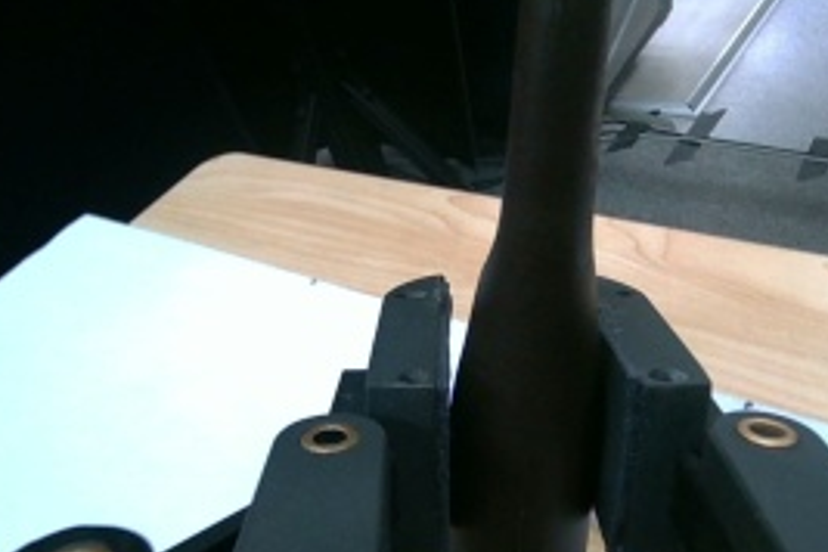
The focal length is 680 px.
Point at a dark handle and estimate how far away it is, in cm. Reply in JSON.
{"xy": [534, 364], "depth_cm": 8.5}
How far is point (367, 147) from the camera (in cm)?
141.0
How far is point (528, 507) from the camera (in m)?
0.089
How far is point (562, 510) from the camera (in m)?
0.091
